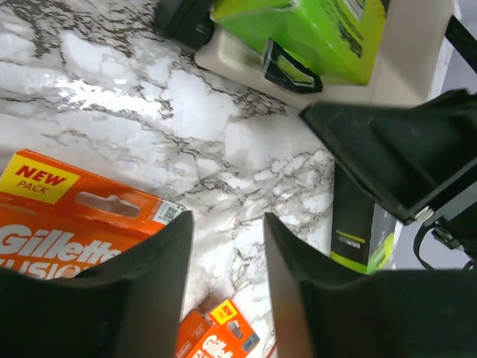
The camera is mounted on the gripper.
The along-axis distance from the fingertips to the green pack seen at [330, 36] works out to 67 mm.
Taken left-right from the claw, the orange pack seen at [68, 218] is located 75 mm left.
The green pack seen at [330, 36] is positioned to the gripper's right.
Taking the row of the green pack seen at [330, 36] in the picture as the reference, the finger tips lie below it.
